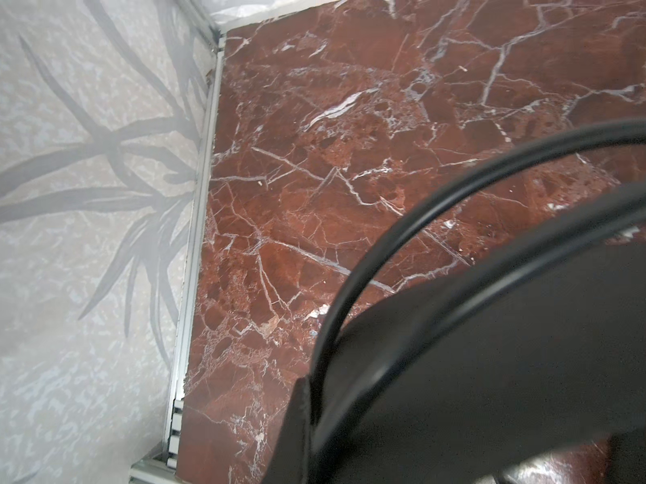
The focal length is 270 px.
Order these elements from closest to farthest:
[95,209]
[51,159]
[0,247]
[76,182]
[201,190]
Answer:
[0,247], [51,159], [76,182], [95,209], [201,190]

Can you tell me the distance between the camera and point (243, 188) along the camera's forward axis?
43.9 cm

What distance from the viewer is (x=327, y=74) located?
1.410 ft

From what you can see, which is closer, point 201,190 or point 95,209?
point 95,209

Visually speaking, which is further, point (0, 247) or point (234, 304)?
point (234, 304)

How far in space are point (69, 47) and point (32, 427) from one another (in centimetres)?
42.5

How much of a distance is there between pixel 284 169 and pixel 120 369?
37.0cm

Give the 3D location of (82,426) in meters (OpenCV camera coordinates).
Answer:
(-0.313, 0.224, 0.349)

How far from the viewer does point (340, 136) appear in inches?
15.96

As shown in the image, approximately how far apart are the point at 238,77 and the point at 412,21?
0.972 feet

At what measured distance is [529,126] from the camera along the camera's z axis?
1.099 ft

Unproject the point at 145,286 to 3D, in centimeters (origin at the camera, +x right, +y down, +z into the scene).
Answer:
(-28.6, 6.7, 43.4)

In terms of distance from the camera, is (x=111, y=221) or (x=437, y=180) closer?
(x=437, y=180)

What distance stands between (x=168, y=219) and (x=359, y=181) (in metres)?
0.34

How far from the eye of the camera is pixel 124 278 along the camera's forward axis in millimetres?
401

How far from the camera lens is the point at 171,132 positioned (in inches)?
18.85

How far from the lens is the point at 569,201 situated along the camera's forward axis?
0.31 meters

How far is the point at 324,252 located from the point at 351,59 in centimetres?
28.4

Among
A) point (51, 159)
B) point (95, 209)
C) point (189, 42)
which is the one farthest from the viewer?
point (189, 42)

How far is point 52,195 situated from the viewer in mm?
319

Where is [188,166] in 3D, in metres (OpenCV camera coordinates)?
(-0.257, -0.136, 0.516)

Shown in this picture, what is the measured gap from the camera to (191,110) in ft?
1.71

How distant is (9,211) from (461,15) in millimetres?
600
